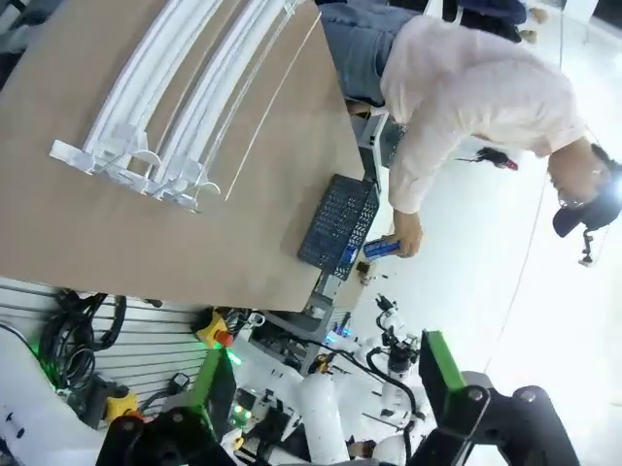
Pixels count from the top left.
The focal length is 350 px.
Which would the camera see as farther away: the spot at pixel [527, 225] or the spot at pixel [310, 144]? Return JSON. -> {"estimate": "spot at pixel [527, 225]"}
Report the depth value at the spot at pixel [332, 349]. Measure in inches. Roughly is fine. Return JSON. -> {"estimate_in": 110}
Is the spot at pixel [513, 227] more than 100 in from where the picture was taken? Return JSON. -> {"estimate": true}
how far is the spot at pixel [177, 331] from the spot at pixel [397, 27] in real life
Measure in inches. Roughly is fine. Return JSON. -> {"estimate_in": 39}
